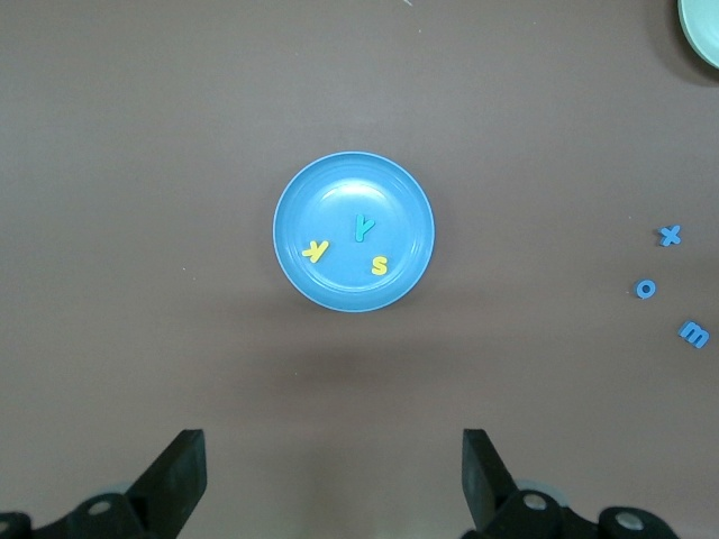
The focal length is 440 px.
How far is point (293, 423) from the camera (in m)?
0.605
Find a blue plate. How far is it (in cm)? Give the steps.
Pixel: (353, 216)
Opposite edges: (273, 231), (434, 231)
Apparent span = 434 − 273 = 161 px
True span ≈ 19.8 cm
Depth = focal length × true span ÷ apparent span = 440 × 19.8 ÷ 161 = 54.1 cm
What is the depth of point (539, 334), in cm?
58.7
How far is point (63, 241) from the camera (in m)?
0.558
